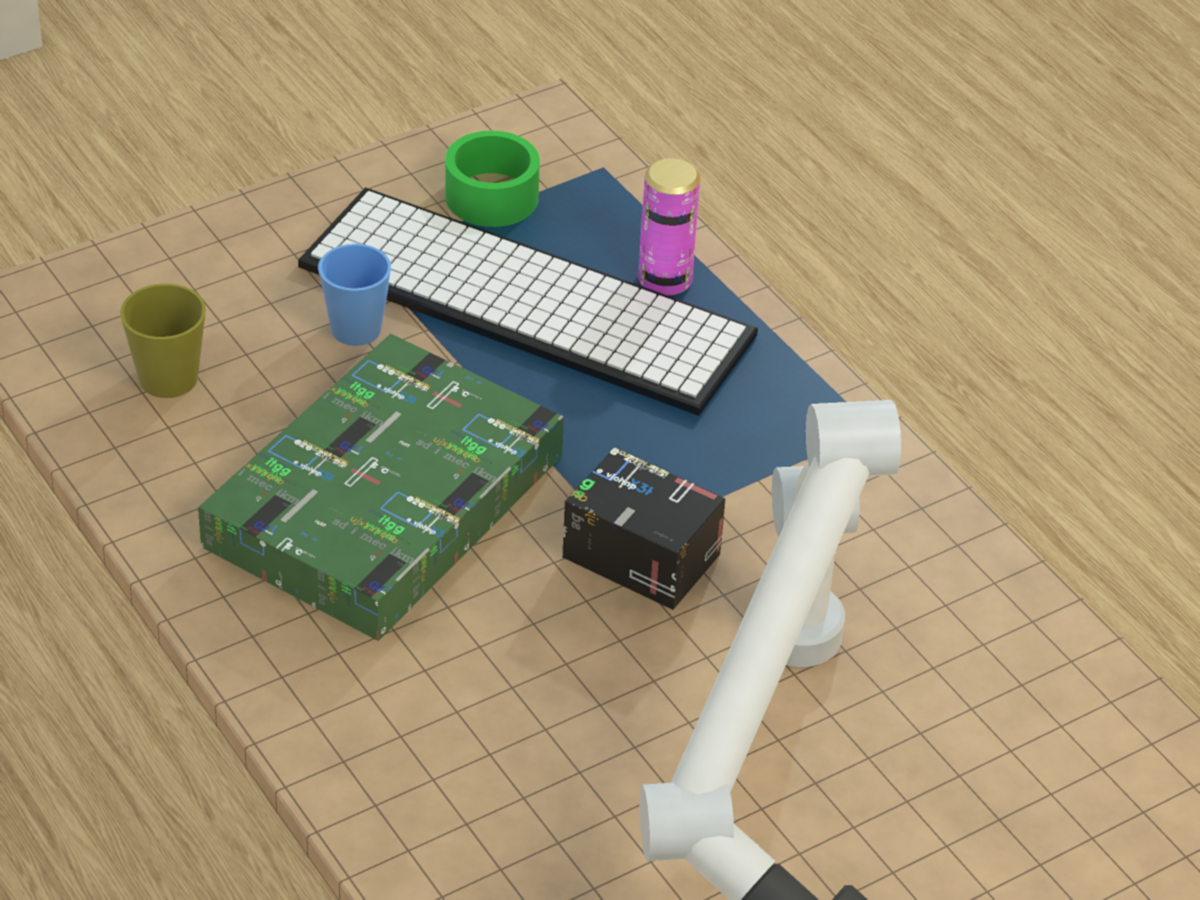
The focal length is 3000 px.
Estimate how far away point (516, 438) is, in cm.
269.1
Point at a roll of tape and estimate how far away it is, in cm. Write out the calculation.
Position in the image: (492, 160)
Opposite edges: (445, 178), (538, 178)
Apparent size = 538 - 445 = 93 px
Actual size: about 9.2 cm
Depth = focal length * actual size / apparent size = 3000 * 9.2 / 93 = 296.8 cm
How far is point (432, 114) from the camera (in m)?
4.53
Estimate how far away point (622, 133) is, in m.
4.52
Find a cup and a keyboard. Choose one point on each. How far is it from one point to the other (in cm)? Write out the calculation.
Cup: pixel (165, 337), depth: about 272.2 cm
Keyboard: pixel (543, 302), depth: about 288.0 cm
Difference in the image plane: about 34.2 cm
Depth difference = 288.0 - 272.2 = 15.8 cm
Total distance = sqrt(difference in the image plane^2 + depth difference^2) = sqrt(34.2^2 + 15.8^2) = 37.7 cm
